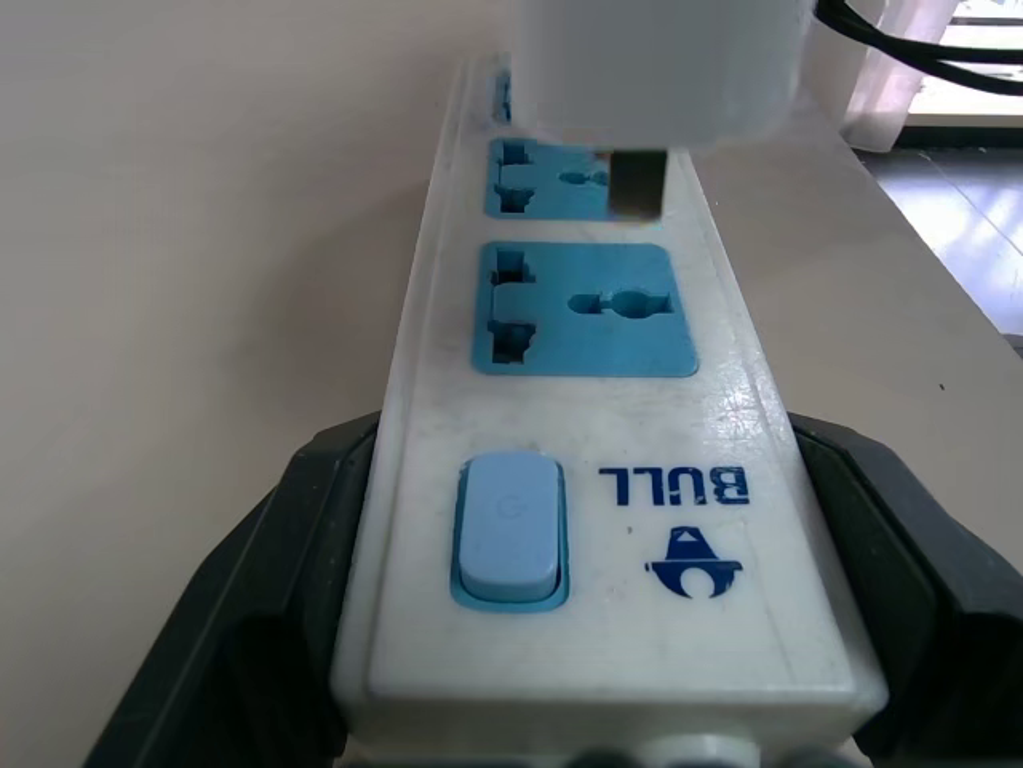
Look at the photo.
Q: Which way do you tap the switch, right or left in this view, to close the gap between it and the power strip?
A) left
B) right
A: B
Q: Scanning sideways across the image, starting from which edge, right or left, would the power strip turn up later?
A) right
B) left
A: B
